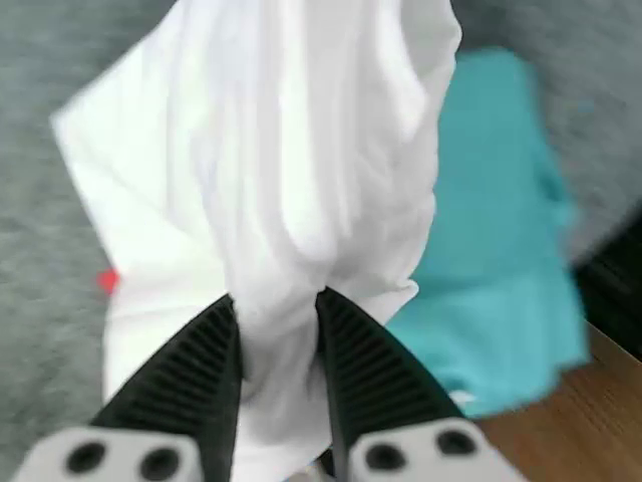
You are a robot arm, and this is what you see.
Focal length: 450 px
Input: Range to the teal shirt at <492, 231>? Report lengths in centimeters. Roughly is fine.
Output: Roughly 18 centimeters.
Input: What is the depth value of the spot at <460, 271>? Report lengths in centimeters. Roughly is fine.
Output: Estimated at 18 centimeters.
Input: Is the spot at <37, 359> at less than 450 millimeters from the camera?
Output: yes
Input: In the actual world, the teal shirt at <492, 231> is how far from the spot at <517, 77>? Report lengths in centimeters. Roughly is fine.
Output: Roughly 6 centimeters.
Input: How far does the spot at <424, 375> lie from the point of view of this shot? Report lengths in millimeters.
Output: Roughly 94 millimeters.
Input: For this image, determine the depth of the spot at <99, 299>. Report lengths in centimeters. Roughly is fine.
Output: Approximately 26 centimeters.
